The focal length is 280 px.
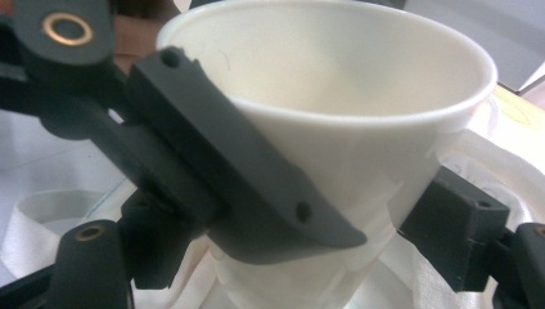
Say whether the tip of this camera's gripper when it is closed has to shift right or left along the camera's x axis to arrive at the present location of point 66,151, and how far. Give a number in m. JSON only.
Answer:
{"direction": "left", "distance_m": 0.193}

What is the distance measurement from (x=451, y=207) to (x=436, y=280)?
0.292ft

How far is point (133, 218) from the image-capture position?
62mm

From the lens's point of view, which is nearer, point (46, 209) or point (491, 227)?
point (491, 227)

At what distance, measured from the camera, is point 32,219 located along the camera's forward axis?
14.6cm

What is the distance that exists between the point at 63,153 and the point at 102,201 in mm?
129

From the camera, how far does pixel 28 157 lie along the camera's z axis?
0.241 metres

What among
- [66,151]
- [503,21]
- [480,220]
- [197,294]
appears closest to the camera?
[480,220]

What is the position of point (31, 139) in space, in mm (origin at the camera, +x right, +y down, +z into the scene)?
(-219, -13, 252)

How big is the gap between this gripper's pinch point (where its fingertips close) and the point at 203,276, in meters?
0.083

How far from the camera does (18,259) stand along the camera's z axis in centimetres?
13.3

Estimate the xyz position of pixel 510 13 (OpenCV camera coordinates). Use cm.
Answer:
(112.1, -65.9, 130.5)

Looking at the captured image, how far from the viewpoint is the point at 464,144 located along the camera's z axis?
152 mm

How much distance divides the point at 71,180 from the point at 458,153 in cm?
28.3

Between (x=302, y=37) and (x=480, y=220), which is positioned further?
(x=302, y=37)

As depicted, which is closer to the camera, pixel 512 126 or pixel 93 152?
pixel 93 152

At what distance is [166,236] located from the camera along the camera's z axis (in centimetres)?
6.4

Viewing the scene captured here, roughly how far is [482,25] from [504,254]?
1815mm

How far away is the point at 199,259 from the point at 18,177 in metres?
0.188

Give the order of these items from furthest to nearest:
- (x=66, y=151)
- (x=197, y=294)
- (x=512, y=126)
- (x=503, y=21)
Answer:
1. (x=503, y=21)
2. (x=512, y=126)
3. (x=66, y=151)
4. (x=197, y=294)

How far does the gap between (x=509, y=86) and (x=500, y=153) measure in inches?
67.89

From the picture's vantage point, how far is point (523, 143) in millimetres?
300

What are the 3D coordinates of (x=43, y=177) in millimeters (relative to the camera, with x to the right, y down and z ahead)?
(-191, 19, 231)

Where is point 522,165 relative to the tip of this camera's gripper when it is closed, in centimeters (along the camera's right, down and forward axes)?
(10.7, -0.1, 1.6)

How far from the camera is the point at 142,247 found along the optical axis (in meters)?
0.064

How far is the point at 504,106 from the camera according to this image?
37.4 cm

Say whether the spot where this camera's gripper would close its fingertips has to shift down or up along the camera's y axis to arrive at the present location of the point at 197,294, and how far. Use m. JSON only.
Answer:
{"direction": "down", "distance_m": 0.067}
